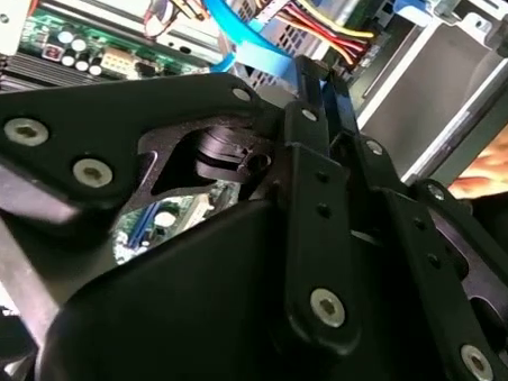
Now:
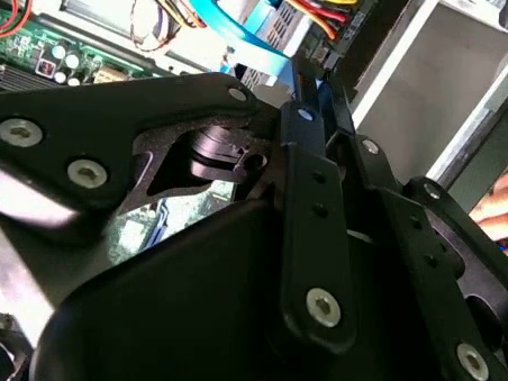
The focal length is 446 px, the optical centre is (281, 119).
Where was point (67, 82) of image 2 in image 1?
[75, 66]
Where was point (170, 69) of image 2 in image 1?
[170, 45]
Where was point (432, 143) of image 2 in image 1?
[416, 125]
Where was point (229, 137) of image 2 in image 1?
moved
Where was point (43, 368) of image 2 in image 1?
on the gripper
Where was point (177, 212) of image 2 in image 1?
hidden
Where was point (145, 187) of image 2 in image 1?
on the gripper
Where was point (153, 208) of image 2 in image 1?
hidden
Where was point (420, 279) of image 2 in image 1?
on the gripper
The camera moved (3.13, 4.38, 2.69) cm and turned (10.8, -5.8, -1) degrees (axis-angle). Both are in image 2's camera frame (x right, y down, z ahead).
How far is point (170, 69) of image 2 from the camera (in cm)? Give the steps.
Same point in image 1: (170, 45)
Lens distortion: small
Without the rotation = (170, 45) rotated by (-10.8, 5.8, 1) degrees = (219, 129)
Parallax in y = 129 − 69 = 60 px
Pixels from centre = 129 − 119 = 10 px
Depth = (focal length × move down − pixels from centre × move ahead) / parallax = (446 × 4.38 − 10 × 2.69) / 60 = (1953.48 − 26.9) / 60 = 1926.58 / 60 = 32.1 cm
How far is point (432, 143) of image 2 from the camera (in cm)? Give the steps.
Same point in image 1: (416, 125)
Lens distortion: small
Without the rotation = (416, 125) rotated by (-10.8, 5.8, 1) degrees = (470, 215)
Parallax in y = 215 − 143 = 72 px
Pixels from centre = 215 − 119 = 96 px
Depth = (focal length × move down − pixels from centre × move ahead) / parallax = (446 × 4.38 − 96 × 2.69) / 72 = (1953.48 − 258.24) / 72 = 1695.24 / 72 = 23.5 cm
